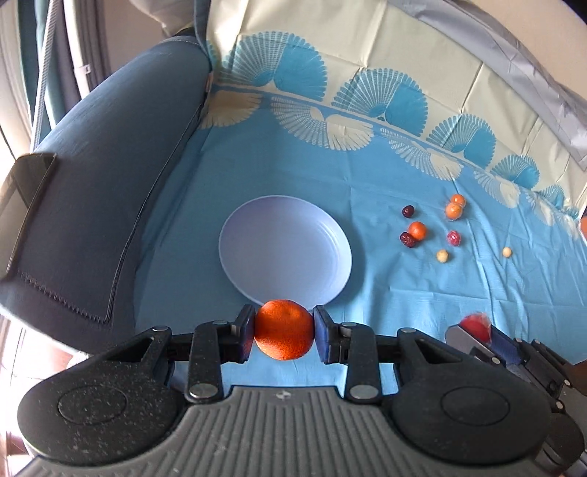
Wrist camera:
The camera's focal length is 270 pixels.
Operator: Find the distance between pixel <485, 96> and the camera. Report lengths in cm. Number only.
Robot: 51.9
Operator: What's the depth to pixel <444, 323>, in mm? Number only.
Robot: 381
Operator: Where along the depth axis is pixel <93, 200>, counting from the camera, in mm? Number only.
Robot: 248
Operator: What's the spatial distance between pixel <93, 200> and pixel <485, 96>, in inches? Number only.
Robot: 35.0
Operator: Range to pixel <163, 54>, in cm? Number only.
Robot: 41.9
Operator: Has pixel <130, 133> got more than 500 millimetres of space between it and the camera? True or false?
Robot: false
